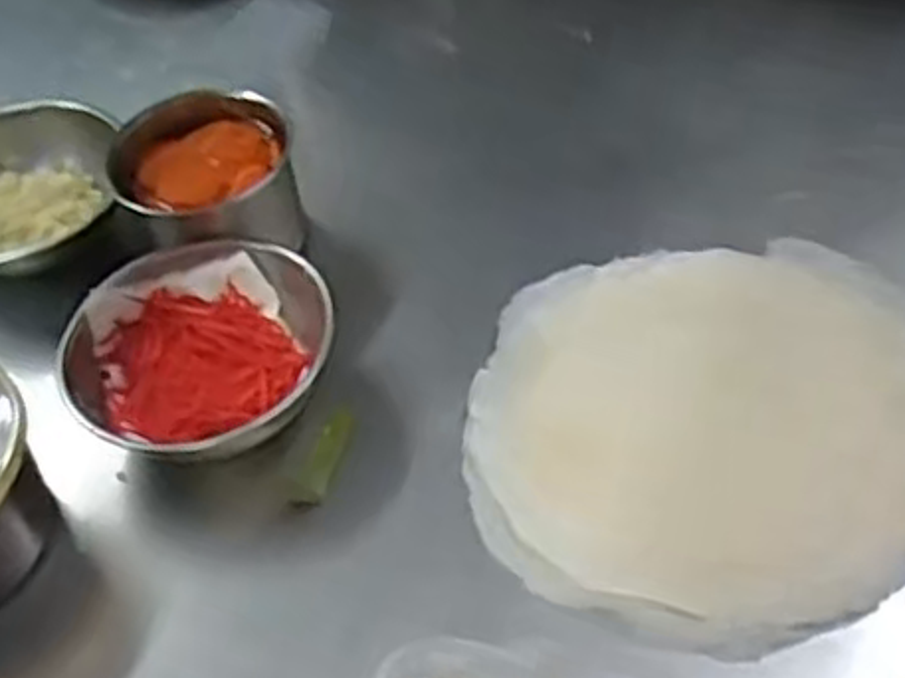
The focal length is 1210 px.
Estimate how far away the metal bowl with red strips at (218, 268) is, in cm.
73.1
